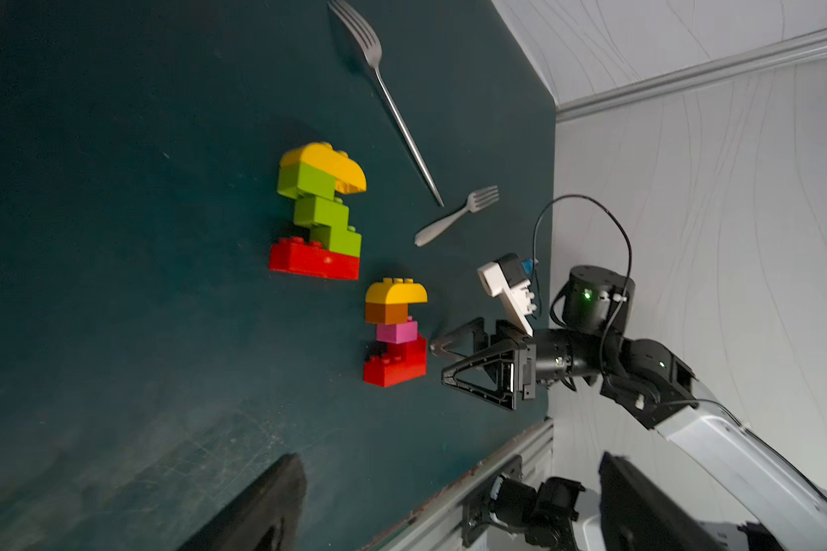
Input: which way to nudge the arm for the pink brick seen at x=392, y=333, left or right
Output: I'd say left.
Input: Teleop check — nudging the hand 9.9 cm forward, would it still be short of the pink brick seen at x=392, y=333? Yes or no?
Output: Yes.
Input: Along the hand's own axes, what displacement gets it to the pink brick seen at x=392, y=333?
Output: Shift 6.4 cm to the left, 10.7 cm down and 22.4 cm forward.
